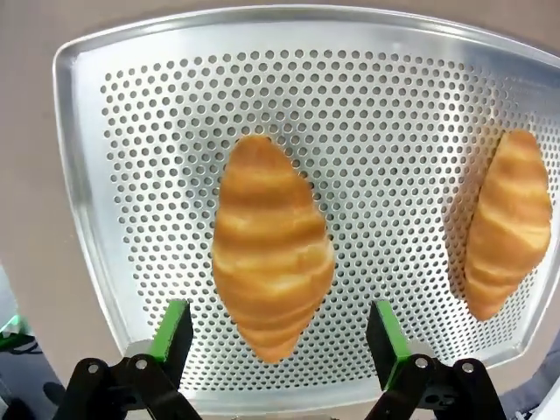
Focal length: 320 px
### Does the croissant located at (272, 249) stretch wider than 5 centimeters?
yes

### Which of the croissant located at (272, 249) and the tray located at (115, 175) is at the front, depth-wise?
croissant

